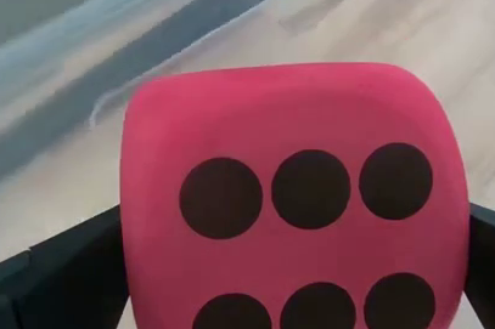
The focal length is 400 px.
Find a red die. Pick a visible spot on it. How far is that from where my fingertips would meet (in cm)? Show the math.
Where the fingertips would meet: pixel (297, 217), depth ≈ 11.0 cm
Red die: pixel (296, 216), depth ≈ 7.7 cm
Forward = object depth − fingertip depth = 7.7 − 11.0 = -3.3 cm
Right of the fingertips ≈ -0.3 cm
Down from the fingertips ≈ -0.6 cm
Total distance = √(forward² + right² + down²) = √((-3.3)² + (-0.3)² + (-0.6)²) = 3.4 cm
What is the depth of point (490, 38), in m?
0.358
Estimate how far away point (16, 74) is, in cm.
28.4
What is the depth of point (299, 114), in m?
0.077
